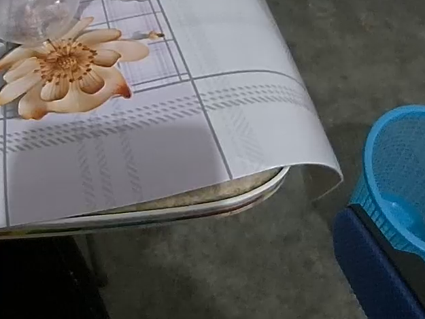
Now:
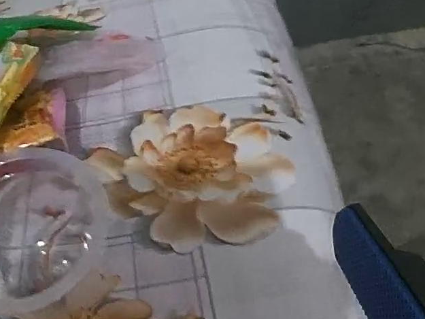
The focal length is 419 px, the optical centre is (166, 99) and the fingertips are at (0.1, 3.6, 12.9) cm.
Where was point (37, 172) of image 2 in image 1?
out of view
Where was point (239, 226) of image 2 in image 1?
out of view
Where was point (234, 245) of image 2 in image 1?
out of view
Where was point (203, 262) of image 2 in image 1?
[159, 4]
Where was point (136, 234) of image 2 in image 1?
out of view
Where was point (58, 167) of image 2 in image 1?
out of view
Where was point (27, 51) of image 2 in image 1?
out of view
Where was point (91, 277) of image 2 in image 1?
[69, 20]
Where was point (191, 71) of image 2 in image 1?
out of view
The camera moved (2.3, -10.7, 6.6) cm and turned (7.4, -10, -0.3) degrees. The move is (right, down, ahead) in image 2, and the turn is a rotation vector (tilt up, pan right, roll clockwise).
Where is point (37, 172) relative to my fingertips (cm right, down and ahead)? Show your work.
In image 1: out of view, so can't triangulate
Estimated depth ≈ 19.9 cm
Right of the camera ≈ -6.4 cm
Down from the camera ≈ 3.6 cm
From the fingertips = (right, down, depth) − fingertips = (-6.4, 3.6, 19.9) − (0.1, 3.6, 12.9) = (-6.5, 0.0, 7.0) cm
Between the fingers? no
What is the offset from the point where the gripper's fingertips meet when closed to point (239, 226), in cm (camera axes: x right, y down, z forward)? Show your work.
In image 1: out of view, so can't triangulate
Estimated depth ≈ 21.1 cm
Right of the camera ≈ 3.8 cm
Down from the camera ≈ 6.7 cm
From the fingertips = (right, down, depth) − fingertips = (3.8, 6.7, 21.1) − (0.1, 3.6, 12.9) = (3.7, 3.1, 8.2) cm
Between the fingers? no
